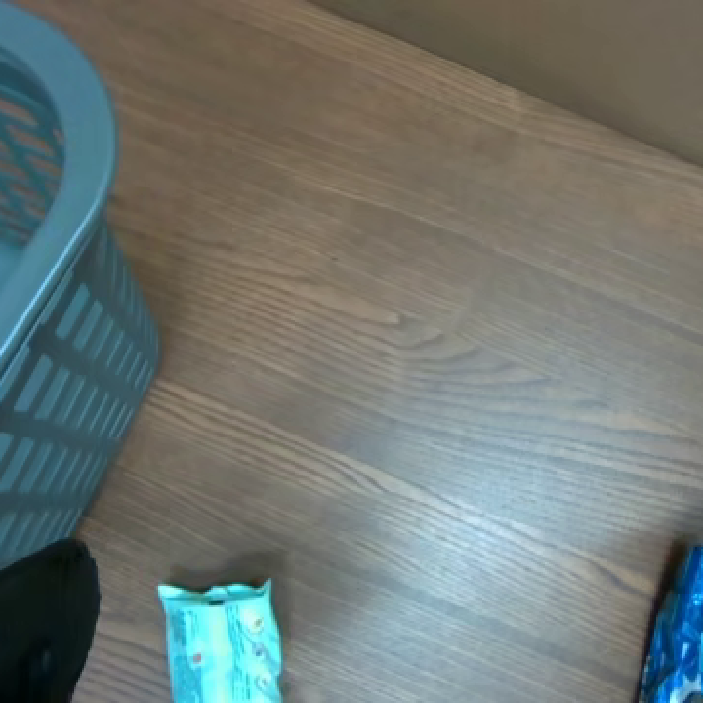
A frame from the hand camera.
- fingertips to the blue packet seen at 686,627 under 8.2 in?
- No
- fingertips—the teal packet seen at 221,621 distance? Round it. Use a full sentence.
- The gap between the jaw tips and the teal packet seen at 221,621 is about 15 in.
